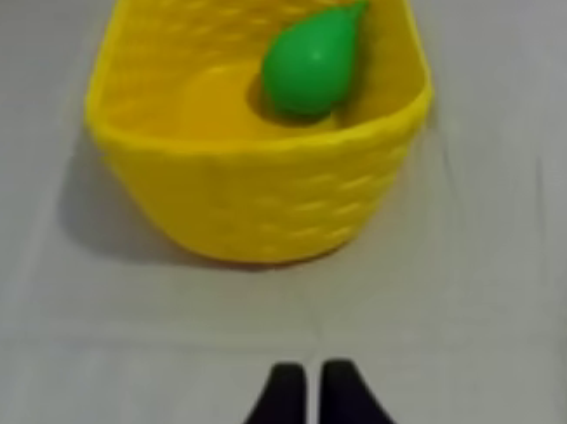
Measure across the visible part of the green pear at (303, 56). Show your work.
Actual size: about 6.7 cm
Edge pixels: (267, 51), (358, 65)
Size in pixels = sqrt((358 - 267)^2 + (65 - 51)^2) = 92 px
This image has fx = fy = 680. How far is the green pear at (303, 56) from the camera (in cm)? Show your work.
Distance from the camera = focal length * actual size / size in pixels = 680 * 6.7 / 92 = 49.5 cm
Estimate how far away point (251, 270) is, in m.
0.425
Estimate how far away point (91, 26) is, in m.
0.594
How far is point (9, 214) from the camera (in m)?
0.460
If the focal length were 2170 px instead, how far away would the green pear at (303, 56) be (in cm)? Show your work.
Distance from the camera = focal length * actual size / size in pixels = 2170 * 6.7 / 92 = 158.0 cm
